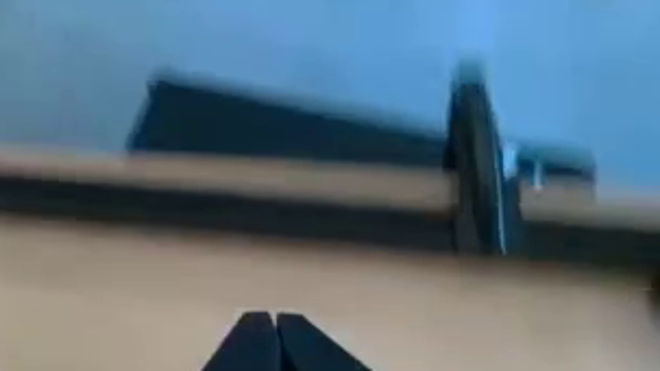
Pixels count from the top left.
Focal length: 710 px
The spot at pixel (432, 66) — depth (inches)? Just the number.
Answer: 51.4
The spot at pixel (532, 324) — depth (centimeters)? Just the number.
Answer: 29.7
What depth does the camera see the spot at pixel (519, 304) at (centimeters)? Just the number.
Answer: 30.0
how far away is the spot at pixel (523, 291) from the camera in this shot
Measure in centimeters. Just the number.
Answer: 30.3
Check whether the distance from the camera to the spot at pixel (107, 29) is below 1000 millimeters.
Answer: No.
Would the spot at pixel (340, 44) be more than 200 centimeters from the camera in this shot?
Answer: No.
